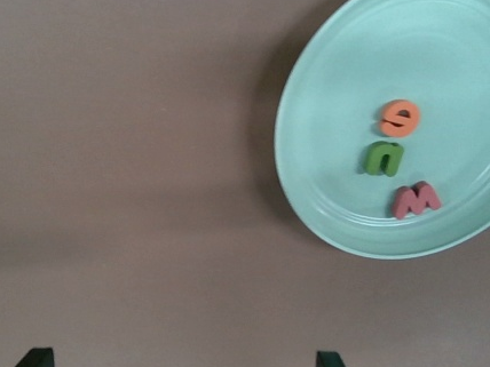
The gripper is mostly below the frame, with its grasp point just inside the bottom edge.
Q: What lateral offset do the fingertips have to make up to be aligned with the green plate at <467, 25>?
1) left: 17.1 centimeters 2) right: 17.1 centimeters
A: 2)
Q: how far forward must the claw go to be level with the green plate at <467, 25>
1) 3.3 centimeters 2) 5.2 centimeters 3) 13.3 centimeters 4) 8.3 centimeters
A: 3)
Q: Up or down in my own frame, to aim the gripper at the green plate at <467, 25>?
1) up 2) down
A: 1)
